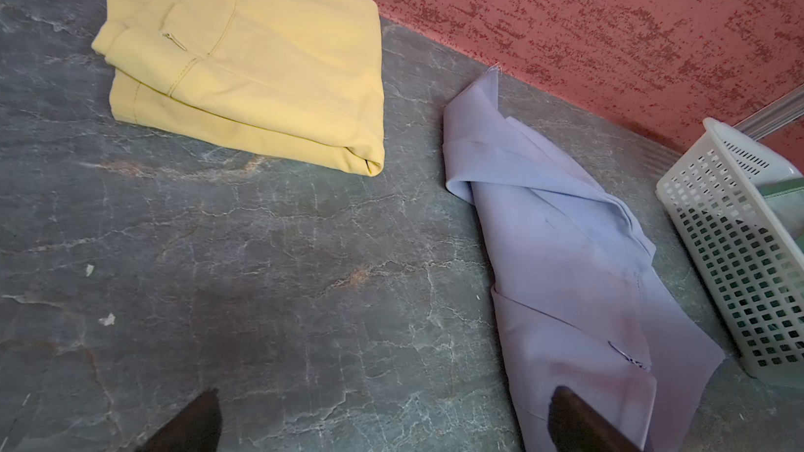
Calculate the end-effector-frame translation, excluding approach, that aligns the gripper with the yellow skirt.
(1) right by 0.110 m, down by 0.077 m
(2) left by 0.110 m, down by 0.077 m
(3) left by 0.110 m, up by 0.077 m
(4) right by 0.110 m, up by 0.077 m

(3) left by 0.110 m, up by 0.077 m

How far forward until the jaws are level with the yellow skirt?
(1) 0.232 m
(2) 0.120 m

(1) 0.232 m

